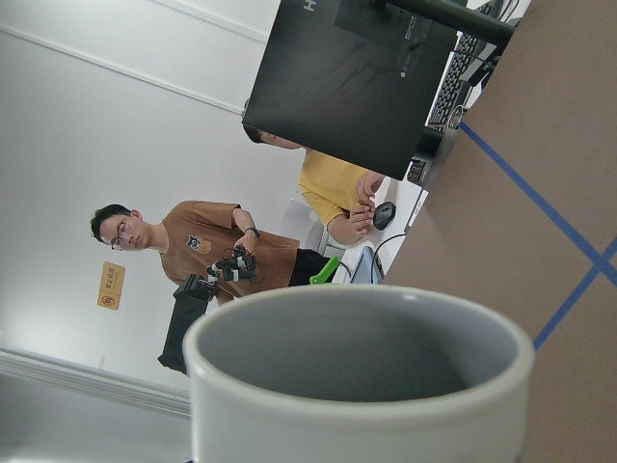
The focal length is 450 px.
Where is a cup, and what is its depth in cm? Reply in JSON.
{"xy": [324, 373], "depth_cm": 15.0}
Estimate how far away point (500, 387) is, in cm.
8.8
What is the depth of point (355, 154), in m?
0.814
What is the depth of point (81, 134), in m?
2.671
